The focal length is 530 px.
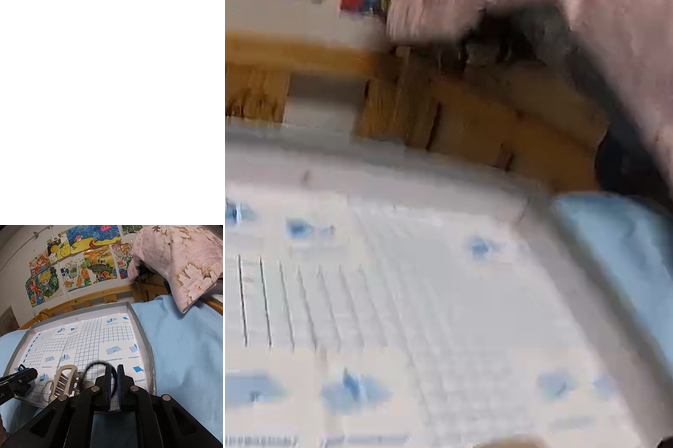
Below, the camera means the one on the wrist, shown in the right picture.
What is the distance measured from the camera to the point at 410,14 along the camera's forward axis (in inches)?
33.67

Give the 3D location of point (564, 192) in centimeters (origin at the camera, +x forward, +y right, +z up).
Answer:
(65.4, 14.4, 4.3)

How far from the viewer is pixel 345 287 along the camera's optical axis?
0.235 meters

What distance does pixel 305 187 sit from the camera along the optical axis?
283 mm

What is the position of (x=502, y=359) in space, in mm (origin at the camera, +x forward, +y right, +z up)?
(243, 26, -62)

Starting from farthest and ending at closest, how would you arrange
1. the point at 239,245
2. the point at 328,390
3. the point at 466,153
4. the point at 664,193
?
the point at 466,153 → the point at 664,193 → the point at 239,245 → the point at 328,390

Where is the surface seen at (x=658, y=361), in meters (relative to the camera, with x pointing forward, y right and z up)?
(0.255, 0.112, -0.064)

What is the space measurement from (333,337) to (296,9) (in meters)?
0.877

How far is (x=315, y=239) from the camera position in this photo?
0.835ft

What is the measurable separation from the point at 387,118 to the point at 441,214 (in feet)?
2.441

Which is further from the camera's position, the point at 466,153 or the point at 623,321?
the point at 466,153

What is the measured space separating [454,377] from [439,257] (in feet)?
0.272

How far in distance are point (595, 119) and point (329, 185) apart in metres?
0.435

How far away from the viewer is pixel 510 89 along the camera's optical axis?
788 mm

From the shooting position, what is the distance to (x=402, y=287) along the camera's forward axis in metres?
0.253

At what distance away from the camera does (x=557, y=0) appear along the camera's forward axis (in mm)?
507

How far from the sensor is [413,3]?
2.799ft

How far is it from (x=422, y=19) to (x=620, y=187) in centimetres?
46.7

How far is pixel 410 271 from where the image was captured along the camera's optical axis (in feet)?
0.876

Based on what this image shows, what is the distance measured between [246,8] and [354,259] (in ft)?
2.680

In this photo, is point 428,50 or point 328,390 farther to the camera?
point 428,50

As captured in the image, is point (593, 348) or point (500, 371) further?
point (593, 348)

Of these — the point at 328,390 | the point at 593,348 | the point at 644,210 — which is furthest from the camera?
the point at 644,210
